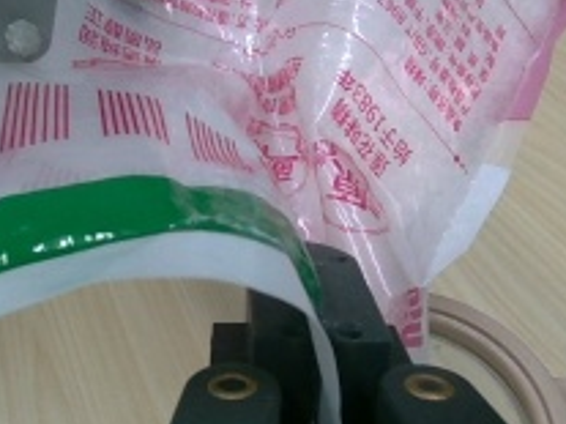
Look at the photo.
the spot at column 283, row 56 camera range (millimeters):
154
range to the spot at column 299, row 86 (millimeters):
154
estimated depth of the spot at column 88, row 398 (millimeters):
244
